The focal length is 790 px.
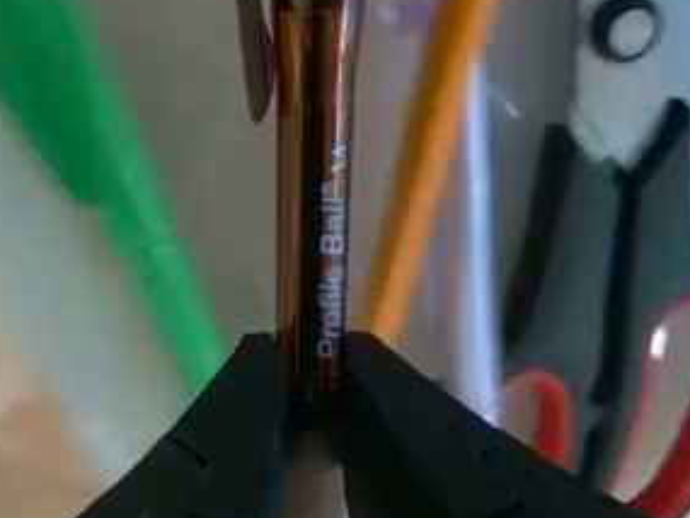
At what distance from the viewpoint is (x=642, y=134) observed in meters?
0.14

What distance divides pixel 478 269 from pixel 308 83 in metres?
0.07

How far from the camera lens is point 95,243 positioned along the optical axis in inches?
5.10

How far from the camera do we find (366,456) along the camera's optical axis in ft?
0.28

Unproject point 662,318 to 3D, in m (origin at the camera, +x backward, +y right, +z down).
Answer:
(-0.158, 0.060, 0.011)

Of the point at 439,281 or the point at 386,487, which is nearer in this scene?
the point at 386,487

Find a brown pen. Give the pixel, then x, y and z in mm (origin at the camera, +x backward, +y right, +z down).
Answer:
(313,100), at (-87, -4, -17)

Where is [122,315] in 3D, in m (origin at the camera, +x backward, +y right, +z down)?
(-0.137, -0.040, 0.010)

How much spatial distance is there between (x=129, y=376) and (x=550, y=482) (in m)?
0.09

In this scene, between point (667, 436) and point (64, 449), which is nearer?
point (64, 449)

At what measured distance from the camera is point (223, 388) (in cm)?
8.6

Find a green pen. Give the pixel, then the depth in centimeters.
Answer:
[73,127], 11.2 centimeters

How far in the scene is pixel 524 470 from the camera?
7.0cm

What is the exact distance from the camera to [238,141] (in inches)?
5.05

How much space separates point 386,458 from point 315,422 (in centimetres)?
1.7

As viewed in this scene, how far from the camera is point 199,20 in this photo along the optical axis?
0.12 metres

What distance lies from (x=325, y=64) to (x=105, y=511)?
5.1 centimetres

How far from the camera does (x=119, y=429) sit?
147mm

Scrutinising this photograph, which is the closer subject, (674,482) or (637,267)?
(637,267)

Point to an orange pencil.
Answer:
(463, 54)
